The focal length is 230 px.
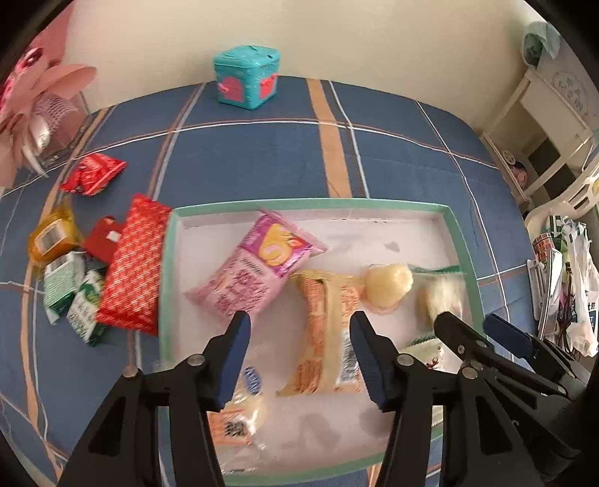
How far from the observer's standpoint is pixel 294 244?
172mm

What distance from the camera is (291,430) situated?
15.0 centimetres

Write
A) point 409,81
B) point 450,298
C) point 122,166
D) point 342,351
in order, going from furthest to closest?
1. point 409,81
2. point 122,166
3. point 450,298
4. point 342,351

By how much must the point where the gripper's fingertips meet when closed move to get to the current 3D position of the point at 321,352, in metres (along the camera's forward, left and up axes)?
(0.009, -0.015, -0.026)

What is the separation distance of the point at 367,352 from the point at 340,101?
14.91 inches

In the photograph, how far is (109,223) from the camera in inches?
6.78

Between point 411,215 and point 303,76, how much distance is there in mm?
334

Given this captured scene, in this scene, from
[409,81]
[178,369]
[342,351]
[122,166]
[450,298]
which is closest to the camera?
[178,369]

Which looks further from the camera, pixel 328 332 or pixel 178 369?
pixel 328 332

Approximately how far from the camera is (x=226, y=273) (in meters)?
0.158

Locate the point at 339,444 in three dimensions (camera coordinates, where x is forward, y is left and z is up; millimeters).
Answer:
(148, -35, -162)

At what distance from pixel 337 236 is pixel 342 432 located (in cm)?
18.2

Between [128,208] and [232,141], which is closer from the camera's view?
[128,208]

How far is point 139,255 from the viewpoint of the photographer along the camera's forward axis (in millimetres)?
165

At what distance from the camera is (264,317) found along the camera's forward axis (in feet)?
0.601

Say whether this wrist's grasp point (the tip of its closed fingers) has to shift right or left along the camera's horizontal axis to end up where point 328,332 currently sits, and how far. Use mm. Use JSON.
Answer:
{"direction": "right", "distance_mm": 20}

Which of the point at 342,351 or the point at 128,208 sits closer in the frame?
the point at 342,351

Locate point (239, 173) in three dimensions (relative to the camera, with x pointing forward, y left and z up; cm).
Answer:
(23.1, 6.3, 9.1)

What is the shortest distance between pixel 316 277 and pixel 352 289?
0.029 m

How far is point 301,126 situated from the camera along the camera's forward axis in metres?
0.272

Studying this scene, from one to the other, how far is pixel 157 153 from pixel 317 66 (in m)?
0.320

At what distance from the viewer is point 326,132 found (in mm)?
271

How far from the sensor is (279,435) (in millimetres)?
147

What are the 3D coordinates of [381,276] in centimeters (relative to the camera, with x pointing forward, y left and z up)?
(18.0, -6.8, -1.6)

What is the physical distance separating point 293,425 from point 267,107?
383 mm

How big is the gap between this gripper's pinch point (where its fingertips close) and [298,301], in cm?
6.0

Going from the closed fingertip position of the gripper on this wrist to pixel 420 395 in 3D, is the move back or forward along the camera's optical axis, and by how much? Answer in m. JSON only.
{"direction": "back", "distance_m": 0.075}
